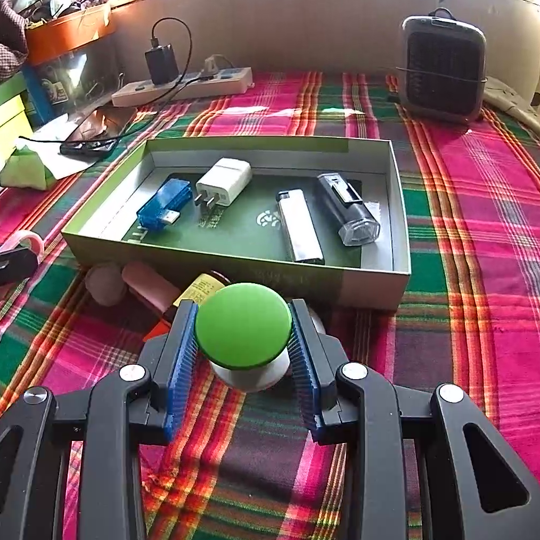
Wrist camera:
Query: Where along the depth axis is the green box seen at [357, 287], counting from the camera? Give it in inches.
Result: Roughly 6.8 in.
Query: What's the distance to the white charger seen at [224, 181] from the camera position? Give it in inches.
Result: Roughly 10.7 in.
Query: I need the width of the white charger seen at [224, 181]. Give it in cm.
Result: Roughly 5.0 cm.
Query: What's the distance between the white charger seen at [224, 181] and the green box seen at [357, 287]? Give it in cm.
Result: Roughly 14.5 cm.
